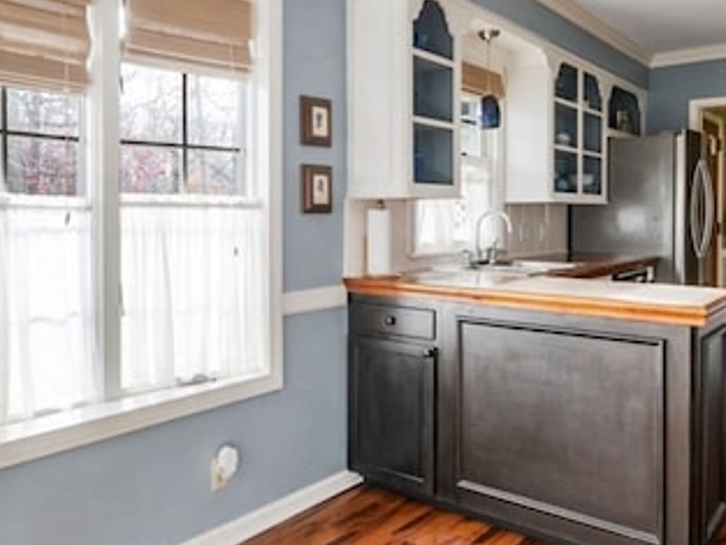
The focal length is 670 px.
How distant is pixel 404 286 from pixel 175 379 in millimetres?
1014

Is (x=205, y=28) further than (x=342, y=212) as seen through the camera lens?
No

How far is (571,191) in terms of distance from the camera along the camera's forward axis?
15.2 ft

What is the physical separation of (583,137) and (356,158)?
7.52ft

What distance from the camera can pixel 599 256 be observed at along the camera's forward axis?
4.96m

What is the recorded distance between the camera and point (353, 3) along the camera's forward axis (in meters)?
3.03

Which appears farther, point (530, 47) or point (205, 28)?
point (530, 47)

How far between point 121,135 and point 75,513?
1.26 metres

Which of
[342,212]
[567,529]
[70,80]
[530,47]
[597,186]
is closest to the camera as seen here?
[70,80]

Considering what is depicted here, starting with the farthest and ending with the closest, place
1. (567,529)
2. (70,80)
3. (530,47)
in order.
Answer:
(530,47) → (567,529) → (70,80)

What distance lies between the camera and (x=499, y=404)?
2702 millimetres

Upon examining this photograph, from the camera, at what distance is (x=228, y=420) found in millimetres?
2647

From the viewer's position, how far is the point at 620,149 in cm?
502

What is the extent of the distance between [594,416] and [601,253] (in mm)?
2860

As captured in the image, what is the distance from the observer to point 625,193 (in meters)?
5.02

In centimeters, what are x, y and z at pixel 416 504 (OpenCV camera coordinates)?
(23, 101, 301)

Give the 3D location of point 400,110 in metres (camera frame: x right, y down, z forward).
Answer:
(0.16, -0.71, 2.91)

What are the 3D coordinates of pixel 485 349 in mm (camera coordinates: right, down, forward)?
(495, 302, 2730)

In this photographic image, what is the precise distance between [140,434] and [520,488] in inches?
57.0

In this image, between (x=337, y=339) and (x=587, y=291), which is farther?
(x=337, y=339)

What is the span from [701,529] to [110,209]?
2319 mm

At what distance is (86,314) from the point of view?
2.29 m

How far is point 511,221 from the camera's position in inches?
178
